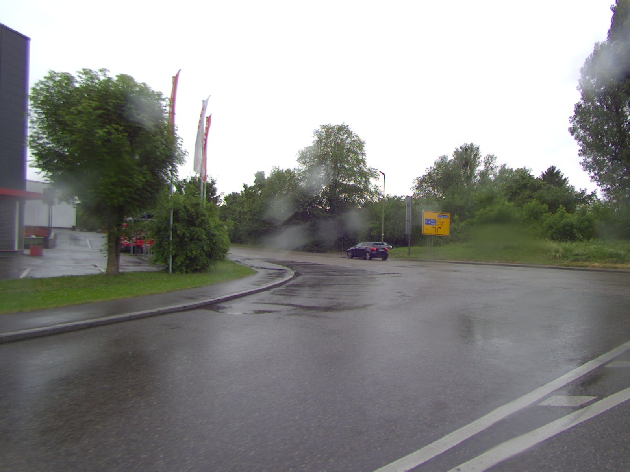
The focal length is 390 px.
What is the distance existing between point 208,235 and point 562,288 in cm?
1242

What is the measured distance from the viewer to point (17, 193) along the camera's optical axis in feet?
73.4

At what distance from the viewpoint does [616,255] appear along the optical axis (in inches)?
839

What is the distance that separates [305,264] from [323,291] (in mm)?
38254

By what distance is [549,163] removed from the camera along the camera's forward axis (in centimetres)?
7346

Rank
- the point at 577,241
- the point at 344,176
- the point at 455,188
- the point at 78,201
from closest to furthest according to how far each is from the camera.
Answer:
the point at 78,201 < the point at 577,241 < the point at 344,176 < the point at 455,188

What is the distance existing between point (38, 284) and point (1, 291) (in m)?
1.14

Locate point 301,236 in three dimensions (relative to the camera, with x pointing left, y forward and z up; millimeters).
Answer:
(1691, 49530, -32)

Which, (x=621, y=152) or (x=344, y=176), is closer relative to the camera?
(x=621, y=152)

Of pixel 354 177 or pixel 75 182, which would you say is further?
pixel 354 177

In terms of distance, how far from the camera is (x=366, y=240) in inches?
2899

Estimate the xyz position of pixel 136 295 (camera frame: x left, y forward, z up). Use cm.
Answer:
(378, 843, -122)

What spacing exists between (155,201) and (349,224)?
127 feet

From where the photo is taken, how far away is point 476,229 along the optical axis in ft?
120

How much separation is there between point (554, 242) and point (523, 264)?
14.6 feet

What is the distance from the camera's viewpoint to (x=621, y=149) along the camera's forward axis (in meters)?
29.5

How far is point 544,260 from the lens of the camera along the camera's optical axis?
23.8m

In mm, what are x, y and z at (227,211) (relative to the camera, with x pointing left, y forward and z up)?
(15663, 70986, 4279)

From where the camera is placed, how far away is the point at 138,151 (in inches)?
450

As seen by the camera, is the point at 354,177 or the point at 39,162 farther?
the point at 354,177

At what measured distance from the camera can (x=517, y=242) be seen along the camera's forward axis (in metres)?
28.0

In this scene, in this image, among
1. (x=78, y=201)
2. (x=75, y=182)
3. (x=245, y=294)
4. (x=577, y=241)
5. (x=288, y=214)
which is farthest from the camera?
(x=288, y=214)

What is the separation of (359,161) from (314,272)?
1417cm
